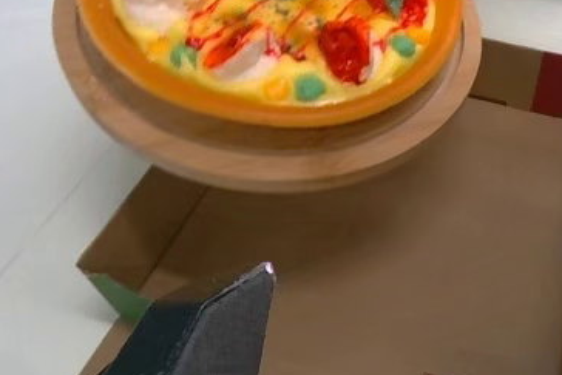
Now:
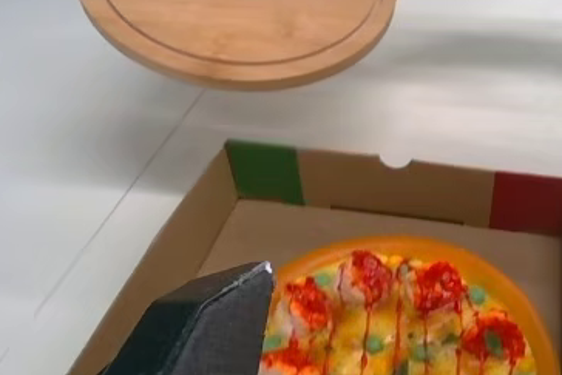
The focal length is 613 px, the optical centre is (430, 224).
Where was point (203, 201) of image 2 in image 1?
hidden
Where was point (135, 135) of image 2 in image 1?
out of view
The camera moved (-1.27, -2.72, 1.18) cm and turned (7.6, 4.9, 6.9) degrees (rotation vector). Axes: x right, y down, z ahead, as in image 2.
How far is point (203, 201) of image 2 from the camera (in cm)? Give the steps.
Same point in image 1: hidden, so can't triangulate
Depth ~ 36.5 cm
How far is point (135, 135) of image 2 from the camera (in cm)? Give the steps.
Same point in image 1: out of view, so can't triangulate
Depth ~ 45.3 cm
